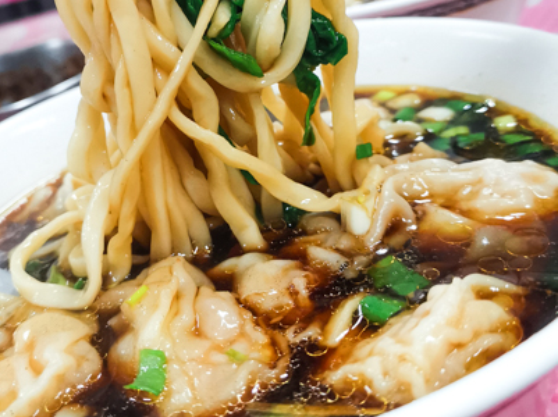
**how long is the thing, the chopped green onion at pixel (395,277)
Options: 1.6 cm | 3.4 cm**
1.6 cm

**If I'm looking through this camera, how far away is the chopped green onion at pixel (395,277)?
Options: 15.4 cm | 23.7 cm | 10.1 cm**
23.7 cm

